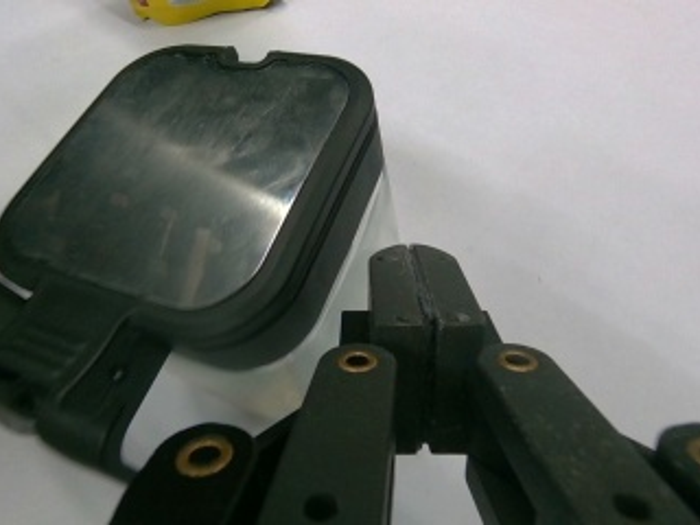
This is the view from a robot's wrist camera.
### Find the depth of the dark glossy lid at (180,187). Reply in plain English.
In camera coordinates, the dark glossy lid at (180,187) has a depth of 10.7 cm.

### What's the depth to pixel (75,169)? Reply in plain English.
The z-distance from the camera to pixel (75,169) is 11.4 cm.

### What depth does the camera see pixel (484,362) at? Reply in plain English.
Pixel (484,362) is at a depth of 6.9 cm.

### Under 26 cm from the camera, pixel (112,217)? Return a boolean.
true

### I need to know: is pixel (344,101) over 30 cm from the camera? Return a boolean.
false

